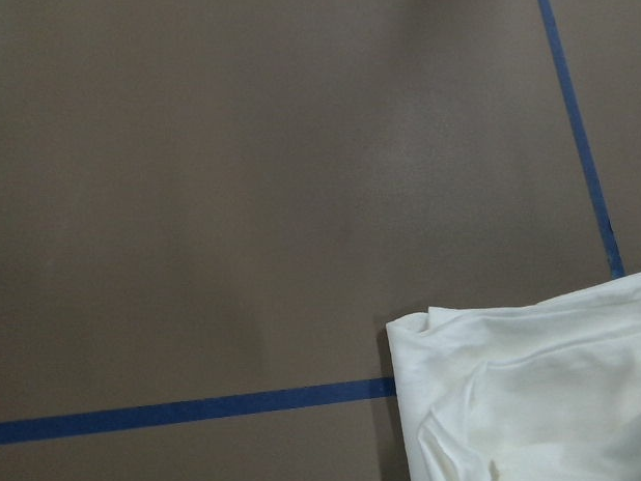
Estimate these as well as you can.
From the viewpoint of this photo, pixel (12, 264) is 250 mm away.
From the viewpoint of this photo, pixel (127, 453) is 233 mm away.
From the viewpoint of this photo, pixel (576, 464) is 263 mm away.
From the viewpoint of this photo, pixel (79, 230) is 260 mm away.
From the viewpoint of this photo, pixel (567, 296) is 292 mm away.
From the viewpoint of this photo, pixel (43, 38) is 286 mm away.
